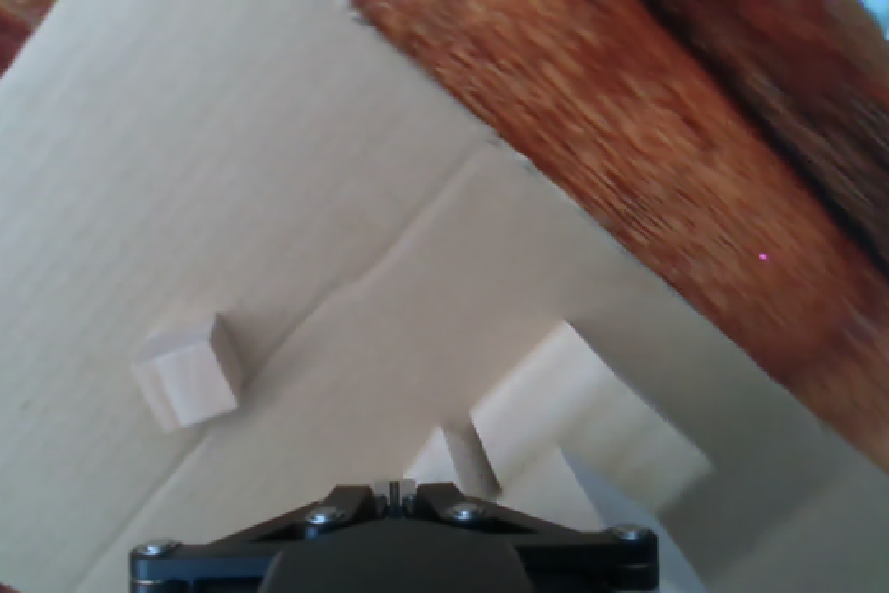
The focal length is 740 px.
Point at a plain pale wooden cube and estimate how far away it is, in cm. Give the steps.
Location: (185, 364)
Edge pixels: (173, 331), (206, 419)
Apparent size = sqrt((206 - 173)^2 + (419 - 331)^2) = 94 px
Actual size ≈ 3.7 cm
Distance from the camera = focal length * actual size / apparent size = 740 * 3.7 / 94 = 29.1 cm
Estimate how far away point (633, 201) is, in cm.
31.7
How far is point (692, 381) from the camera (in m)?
0.346
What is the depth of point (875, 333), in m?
0.355
